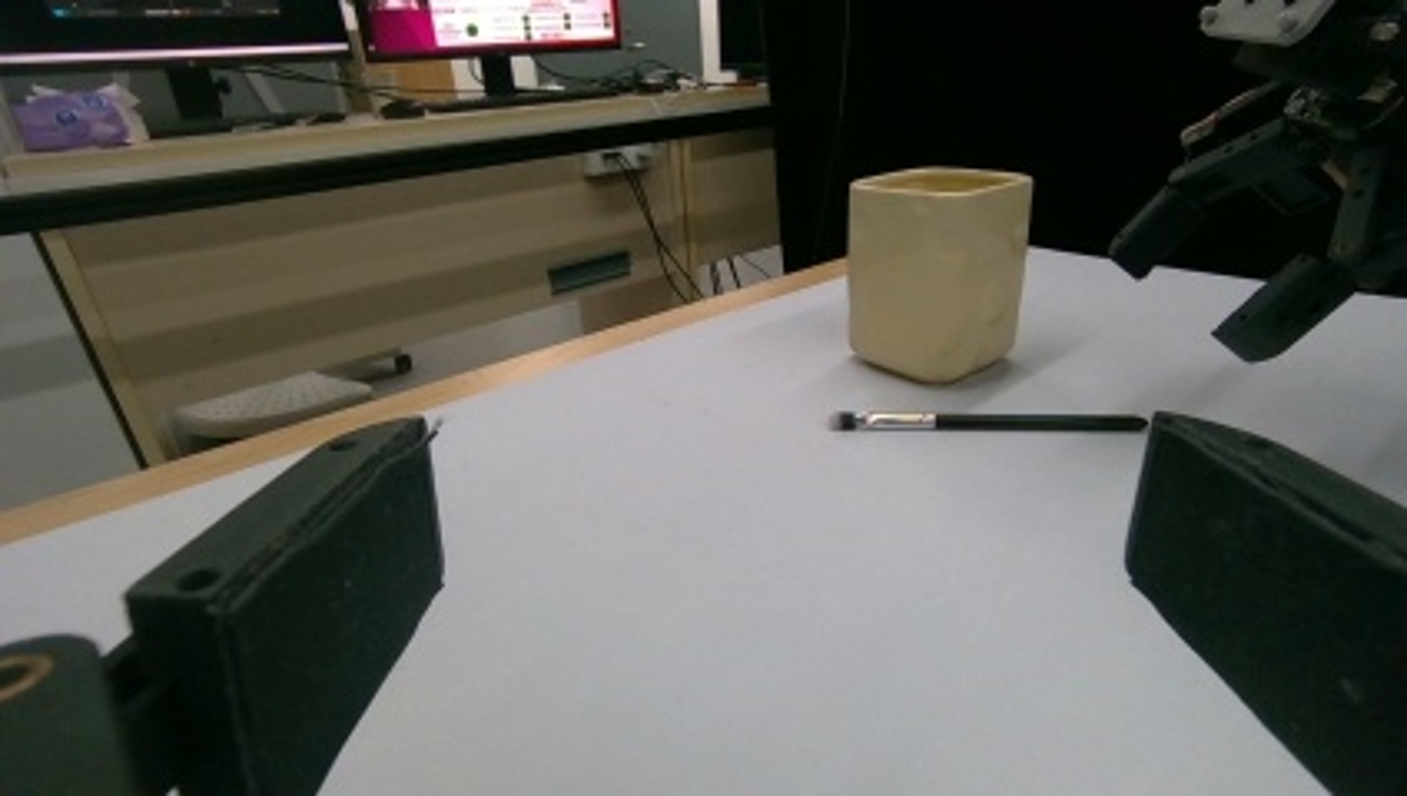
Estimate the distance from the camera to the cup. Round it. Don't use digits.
Thirty-eight centimetres
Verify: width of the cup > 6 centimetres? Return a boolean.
True
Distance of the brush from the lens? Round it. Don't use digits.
Thirty-seven centimetres
